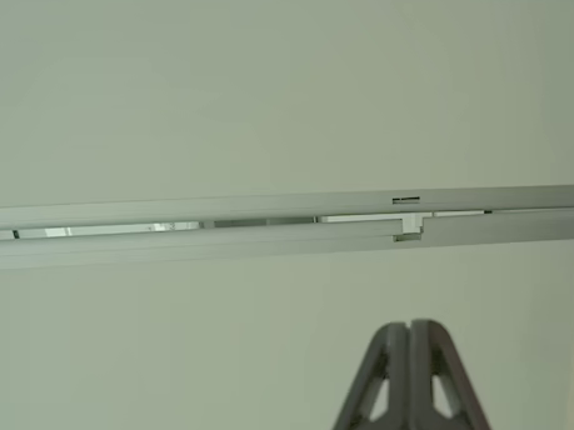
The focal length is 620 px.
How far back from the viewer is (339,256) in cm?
77.6

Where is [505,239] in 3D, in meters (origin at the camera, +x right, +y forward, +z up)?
(0.271, 0.737, -0.028)

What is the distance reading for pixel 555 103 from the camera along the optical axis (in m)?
0.687

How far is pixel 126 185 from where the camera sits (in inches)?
30.92

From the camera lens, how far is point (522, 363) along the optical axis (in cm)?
79.2

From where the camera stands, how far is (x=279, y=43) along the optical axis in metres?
0.707

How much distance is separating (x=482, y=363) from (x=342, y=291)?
21.8 cm

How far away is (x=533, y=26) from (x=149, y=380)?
0.661 m

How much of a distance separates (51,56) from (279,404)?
511mm

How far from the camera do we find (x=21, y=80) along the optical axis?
0.761 meters

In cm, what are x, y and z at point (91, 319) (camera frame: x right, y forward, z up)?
(-25.0, 84.6, -13.8)

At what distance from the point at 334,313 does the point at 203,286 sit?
6.72 inches

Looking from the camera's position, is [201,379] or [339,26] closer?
[339,26]

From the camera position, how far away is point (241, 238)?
77.9 centimetres

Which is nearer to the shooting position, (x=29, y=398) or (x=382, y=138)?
(x=382, y=138)

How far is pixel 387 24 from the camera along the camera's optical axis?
685 millimetres

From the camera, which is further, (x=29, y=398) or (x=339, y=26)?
(x=29, y=398)

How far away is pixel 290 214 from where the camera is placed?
0.761 metres

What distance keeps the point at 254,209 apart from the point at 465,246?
10.36 inches

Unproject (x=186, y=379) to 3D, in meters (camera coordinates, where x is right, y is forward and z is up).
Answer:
(-0.135, 0.862, -0.226)

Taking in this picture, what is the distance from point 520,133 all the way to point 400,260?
0.691ft
